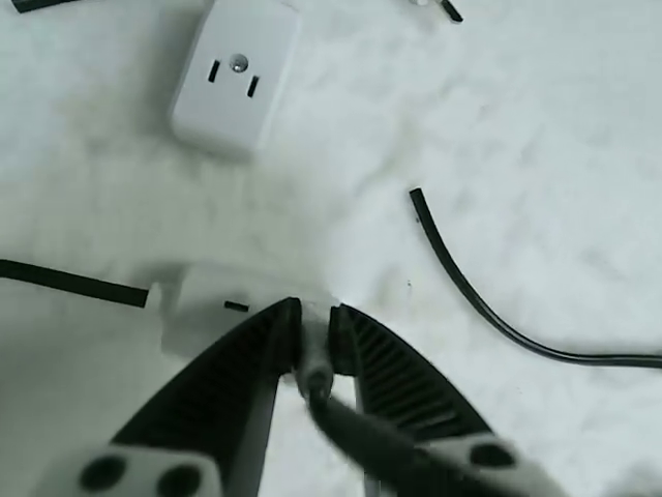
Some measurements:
**What's the camera depth reading for the cabled socket near 198,312?
a) 8.9 centimeters
b) 33.7 centimeters
c) 21.7 centimeters
d) 13.9 centimeters**
d

**Please report the distance between the lens and the spot at 159,41.
a) 4.9 centimeters
b) 13.6 centimeters
c) 2.9 centimeters
d) 8.1 centimeters**
b

**Camera-to-spot at 111,254 range?
a) 27.5 centimeters
b) 13.6 centimeters
c) 55.9 centimeters
d) 113.3 centimeters**
b

